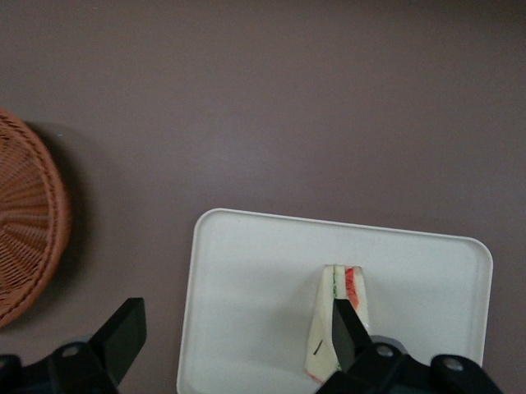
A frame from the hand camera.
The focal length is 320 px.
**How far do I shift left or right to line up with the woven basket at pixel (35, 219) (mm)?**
From here, 290 millimetres left.

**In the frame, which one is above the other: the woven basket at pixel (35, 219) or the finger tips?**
In the frame, the woven basket at pixel (35, 219) is above the finger tips.

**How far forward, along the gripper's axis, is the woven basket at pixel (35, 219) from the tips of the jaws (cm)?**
That'd be 25.8 centimetres.

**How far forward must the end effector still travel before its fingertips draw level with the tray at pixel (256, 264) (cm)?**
Roughly 24.4 centimetres.

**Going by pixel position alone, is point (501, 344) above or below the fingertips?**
Point (501, 344) appears below the fingertips in the image.

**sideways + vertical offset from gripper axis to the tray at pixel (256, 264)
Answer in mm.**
Shift 3 millimetres right and 72 millimetres down.

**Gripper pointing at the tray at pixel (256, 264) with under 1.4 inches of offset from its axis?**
Nope.

